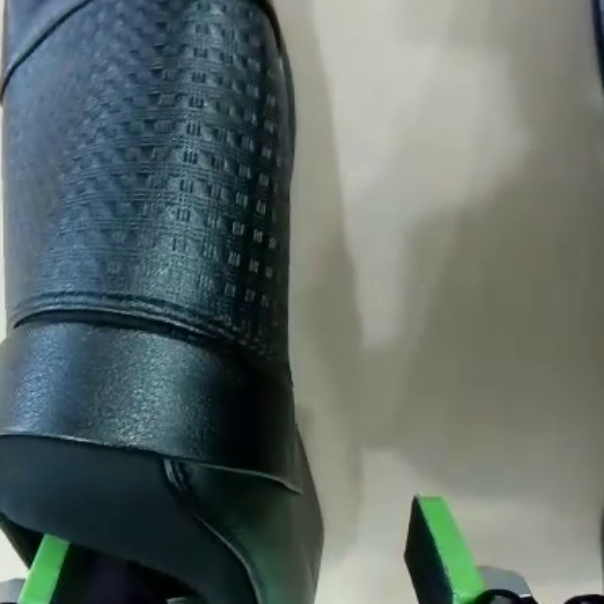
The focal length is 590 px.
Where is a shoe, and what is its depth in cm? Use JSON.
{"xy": [139, 428], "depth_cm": 10.2}
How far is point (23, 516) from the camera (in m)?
0.099
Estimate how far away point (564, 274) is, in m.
0.149
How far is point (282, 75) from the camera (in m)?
0.129
